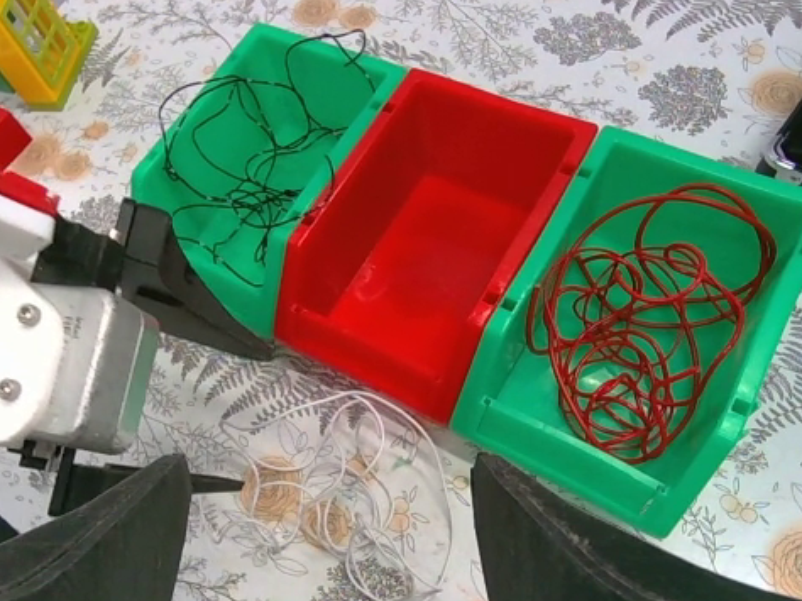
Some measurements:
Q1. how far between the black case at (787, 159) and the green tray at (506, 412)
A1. 9.1 inches

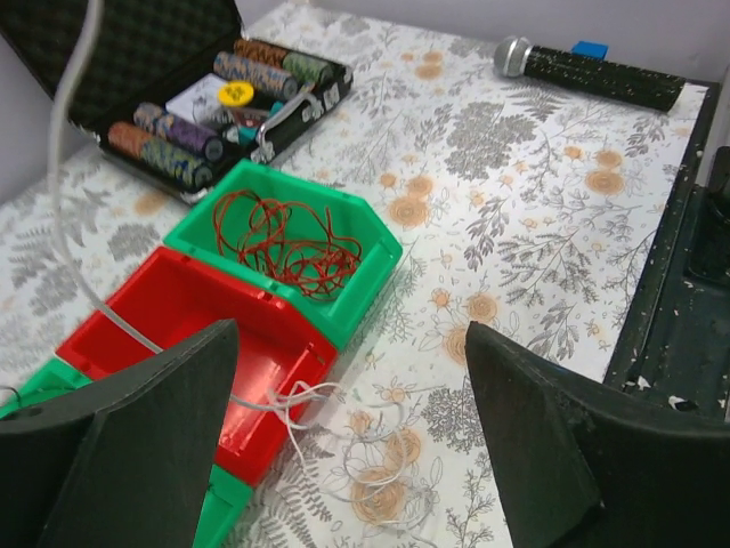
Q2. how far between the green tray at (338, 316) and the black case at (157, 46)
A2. 19.5 inches

